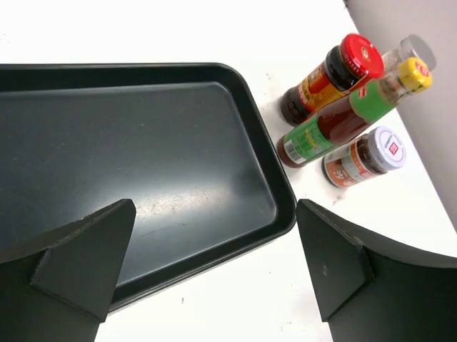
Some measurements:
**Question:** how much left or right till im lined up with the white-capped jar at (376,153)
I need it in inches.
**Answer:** right 7.9 in

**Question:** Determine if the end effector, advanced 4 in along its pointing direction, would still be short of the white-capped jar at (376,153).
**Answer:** yes

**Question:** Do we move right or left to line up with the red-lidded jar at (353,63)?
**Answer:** right

